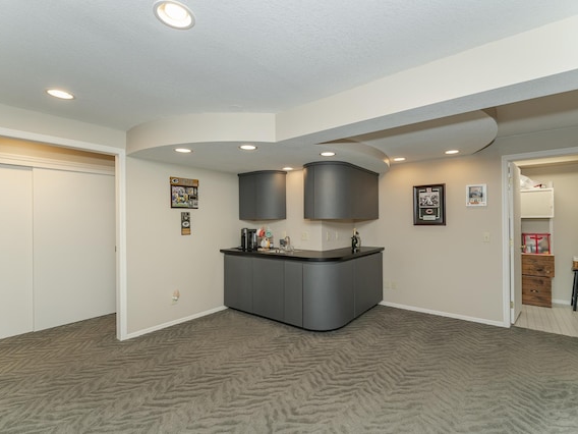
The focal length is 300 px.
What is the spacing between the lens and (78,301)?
4.16 m

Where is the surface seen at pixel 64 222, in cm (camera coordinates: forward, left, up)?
(403, 294, -7)

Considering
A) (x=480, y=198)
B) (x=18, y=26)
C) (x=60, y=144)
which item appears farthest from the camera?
(x=480, y=198)

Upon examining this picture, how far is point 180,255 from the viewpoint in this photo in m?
4.05

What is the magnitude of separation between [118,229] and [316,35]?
305cm

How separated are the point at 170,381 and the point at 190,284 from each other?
5.62 ft

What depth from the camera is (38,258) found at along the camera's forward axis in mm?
3816

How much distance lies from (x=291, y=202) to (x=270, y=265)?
1114 millimetres

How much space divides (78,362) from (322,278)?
2.57 metres

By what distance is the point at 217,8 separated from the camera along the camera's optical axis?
141 centimetres

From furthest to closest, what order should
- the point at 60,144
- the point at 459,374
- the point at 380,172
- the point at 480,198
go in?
1. the point at 380,172
2. the point at 480,198
3. the point at 60,144
4. the point at 459,374

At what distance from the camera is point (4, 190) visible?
3600mm

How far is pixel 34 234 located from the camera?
379cm

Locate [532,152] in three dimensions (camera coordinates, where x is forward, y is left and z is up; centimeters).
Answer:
(337, -288, 76)

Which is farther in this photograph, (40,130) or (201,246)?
(201,246)

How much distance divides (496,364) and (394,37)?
2.89 metres

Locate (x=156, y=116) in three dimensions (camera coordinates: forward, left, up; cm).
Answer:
(296, 129, 98)

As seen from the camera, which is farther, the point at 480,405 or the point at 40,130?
the point at 40,130

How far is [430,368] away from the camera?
2621 millimetres

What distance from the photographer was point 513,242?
367cm

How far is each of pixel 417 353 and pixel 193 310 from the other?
2.92 m

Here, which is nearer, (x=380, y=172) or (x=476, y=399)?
(x=476, y=399)

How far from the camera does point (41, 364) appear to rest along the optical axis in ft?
9.61
